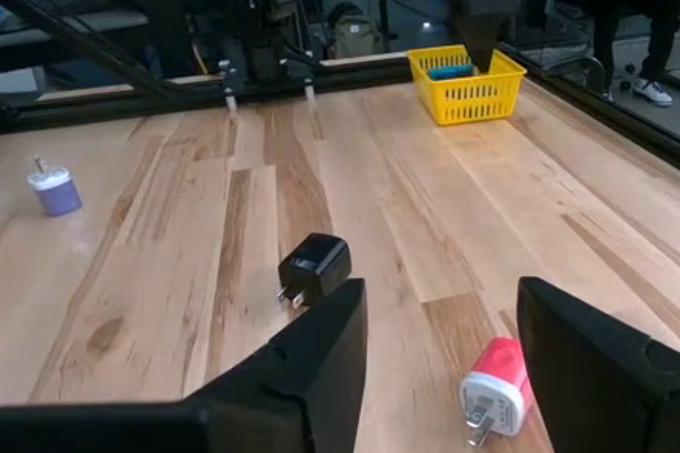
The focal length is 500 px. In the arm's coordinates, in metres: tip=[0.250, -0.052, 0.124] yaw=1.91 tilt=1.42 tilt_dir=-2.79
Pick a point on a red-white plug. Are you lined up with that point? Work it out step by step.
Red-white plug: pixel (495, 387)
Spot straight below the gripper: below the picture
Gap right in the picture ≈ 0.022 m
Gap up in the picture ≈ 0.068 m
Picture right, in the arm's axes = (cos(yaw), sin(yaw)) = (cos(1.91), sin(1.91)) = (-0.333, 0.943)
Picture up, in the arm's axes = (-sin(yaw), cos(yaw)) = (-0.943, -0.333)
Move = gap right · picture right + gap up · picture up = 0.022 · (-0.333, 0.943) + 0.068 · (-0.943, -0.333) = (-0.071, -0.002) m
New position = tip + move = (0.250, -0.052) + (-0.071, -0.002) = (0.179, -0.054) m
Distance to move = √((-0.071)² + (-0.002)²) = 0.071 m
Lined up (within 0.02 m)? 0.071 ≥ 0.02, so no
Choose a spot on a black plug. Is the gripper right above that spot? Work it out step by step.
Black plug: pixel (313, 269)
Spot straight below the gripper: below the picture
Gap right in the picture ≈ -0.074 m
Gap up in the picture ≈ 0.165 m
Picture right, in the arm's axes = (cos(yaw), sin(yaw)) = (cos(1.91), sin(1.91)) = (-0.333, 0.943)
Picture up, in the arm's axes = (-sin(yaw), cos(yaw)) = (-0.943, -0.333)
Move = gap right · picture right + gap up · picture up = -0.074 · (-0.333, 0.943) + 0.165 · (-0.943, -0.333) = (-0.131, -0.125) m
New position = tip + move = (0.250, -0.052) + (-0.131, -0.125) = (0.119, -0.177) m
Distance to move = √((-0.131)² + (-0.125)²) = 0.181 m
Lined up (within 0.02 m)? 0.181 ≥ 0.02, so no
